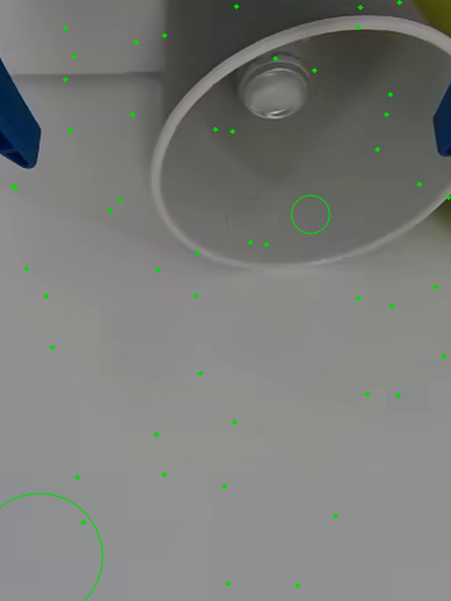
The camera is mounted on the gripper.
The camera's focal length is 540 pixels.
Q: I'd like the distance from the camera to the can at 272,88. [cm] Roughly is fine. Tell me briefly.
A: About 37 cm.
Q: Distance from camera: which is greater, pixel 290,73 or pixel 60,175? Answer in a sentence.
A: It would be pixel 60,175.
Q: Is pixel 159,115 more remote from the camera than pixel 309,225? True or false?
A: true
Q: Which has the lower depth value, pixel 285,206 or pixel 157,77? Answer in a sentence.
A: Pixel 285,206 is nearer.
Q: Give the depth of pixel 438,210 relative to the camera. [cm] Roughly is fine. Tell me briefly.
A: Somewhere near 47 cm.
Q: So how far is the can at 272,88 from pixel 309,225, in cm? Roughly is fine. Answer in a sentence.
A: It's about 11 cm.
